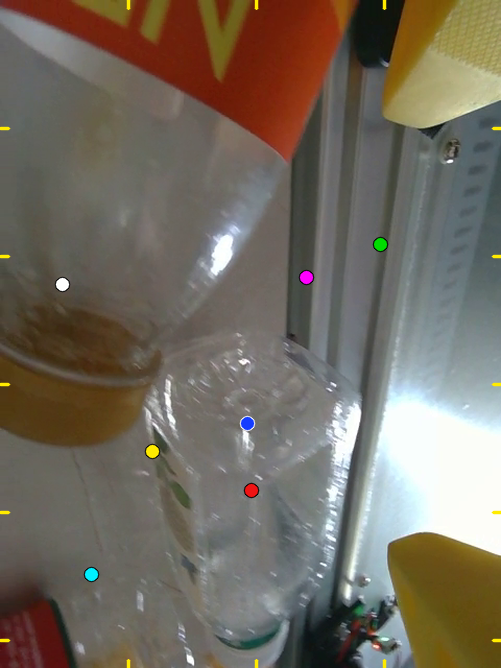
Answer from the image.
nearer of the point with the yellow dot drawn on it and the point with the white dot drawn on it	point with the white dot drawn on it
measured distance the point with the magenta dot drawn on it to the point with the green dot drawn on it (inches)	2
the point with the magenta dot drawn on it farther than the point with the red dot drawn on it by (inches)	2
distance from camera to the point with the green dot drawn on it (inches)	8
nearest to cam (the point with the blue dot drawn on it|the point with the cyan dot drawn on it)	point with the blue dot drawn on it
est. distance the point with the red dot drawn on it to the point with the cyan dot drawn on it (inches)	4
